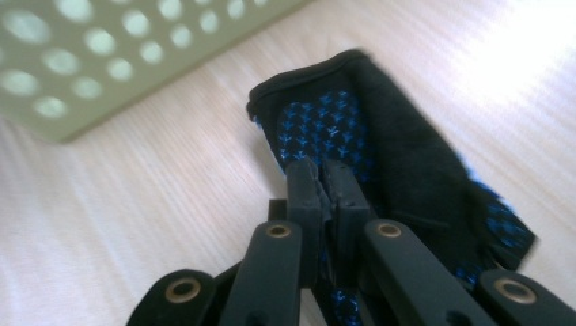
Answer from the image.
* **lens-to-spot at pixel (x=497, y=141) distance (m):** 0.139
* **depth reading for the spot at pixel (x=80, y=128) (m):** 0.132
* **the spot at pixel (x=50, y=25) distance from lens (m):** 0.094
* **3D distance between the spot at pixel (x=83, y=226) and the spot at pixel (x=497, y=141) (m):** 0.189
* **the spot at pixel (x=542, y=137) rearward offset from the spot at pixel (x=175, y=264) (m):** 0.025
